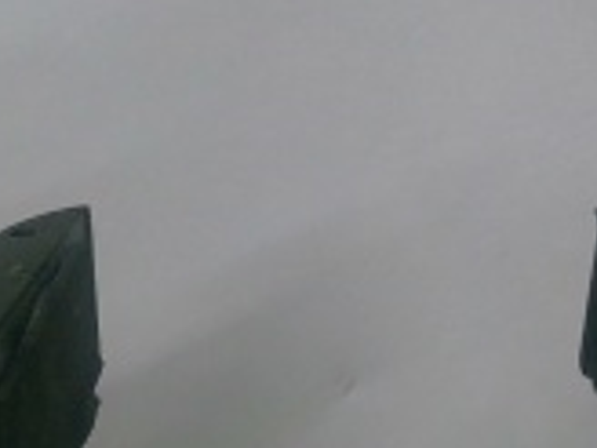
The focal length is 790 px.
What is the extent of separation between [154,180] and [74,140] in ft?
0.059

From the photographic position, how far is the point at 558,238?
15.6 cm

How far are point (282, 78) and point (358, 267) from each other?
0.045 m

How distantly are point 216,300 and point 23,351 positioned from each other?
68 mm

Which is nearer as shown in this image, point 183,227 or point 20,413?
point 20,413

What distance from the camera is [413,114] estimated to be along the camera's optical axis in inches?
6.52

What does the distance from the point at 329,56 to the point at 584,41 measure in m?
0.059

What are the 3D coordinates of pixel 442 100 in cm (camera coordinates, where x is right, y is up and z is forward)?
(3.0, 2.6, 16.8)

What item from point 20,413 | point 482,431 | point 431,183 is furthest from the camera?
point 431,183

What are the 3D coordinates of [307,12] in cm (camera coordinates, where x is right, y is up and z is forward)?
(0.2, 4.6, 17.5)

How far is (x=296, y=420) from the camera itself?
0.434 feet

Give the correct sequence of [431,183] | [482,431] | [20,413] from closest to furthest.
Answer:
[20,413], [482,431], [431,183]

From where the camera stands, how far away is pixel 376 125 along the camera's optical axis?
16.3 centimetres

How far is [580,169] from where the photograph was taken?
0.541 feet

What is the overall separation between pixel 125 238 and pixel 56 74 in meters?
0.040

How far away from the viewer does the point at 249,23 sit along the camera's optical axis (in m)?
0.171

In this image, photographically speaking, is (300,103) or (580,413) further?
(300,103)

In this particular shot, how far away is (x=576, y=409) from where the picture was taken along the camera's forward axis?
5.52 inches

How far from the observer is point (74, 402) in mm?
90

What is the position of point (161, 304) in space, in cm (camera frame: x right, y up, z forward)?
(-2.4, -1.4, 13.9)

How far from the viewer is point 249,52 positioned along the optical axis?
0.167 m

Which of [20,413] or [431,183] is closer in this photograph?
[20,413]
